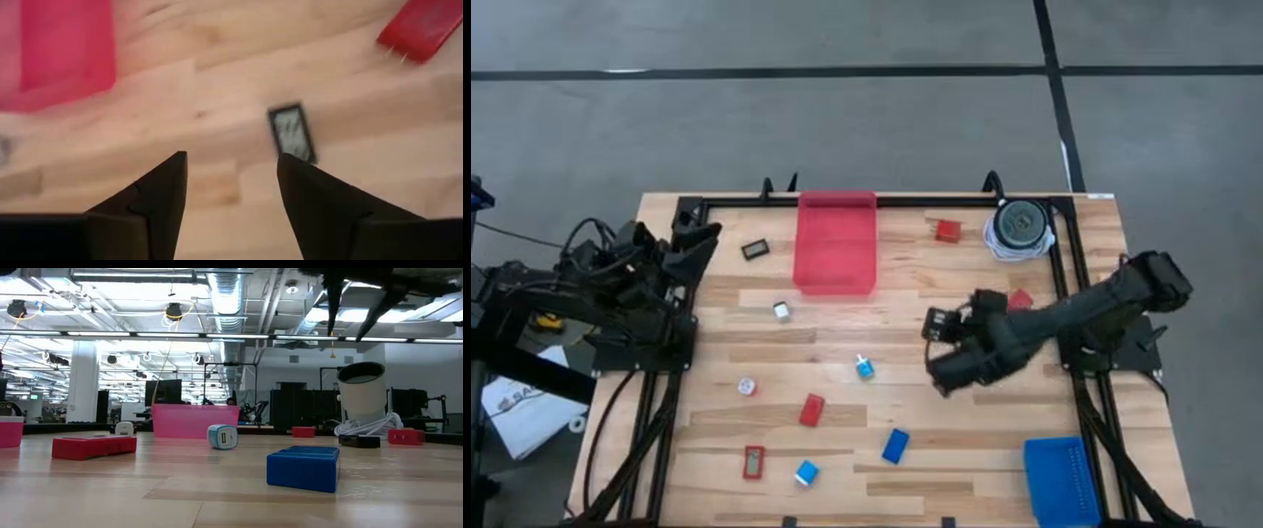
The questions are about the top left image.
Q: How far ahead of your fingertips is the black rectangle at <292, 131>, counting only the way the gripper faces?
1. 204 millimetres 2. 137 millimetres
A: 2. 137 millimetres
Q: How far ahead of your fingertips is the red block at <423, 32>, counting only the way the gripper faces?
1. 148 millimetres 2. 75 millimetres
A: 1. 148 millimetres
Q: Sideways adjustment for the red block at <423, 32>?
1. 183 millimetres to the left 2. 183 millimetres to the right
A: 2. 183 millimetres to the right
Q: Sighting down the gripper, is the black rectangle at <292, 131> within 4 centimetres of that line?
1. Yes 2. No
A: 2. No
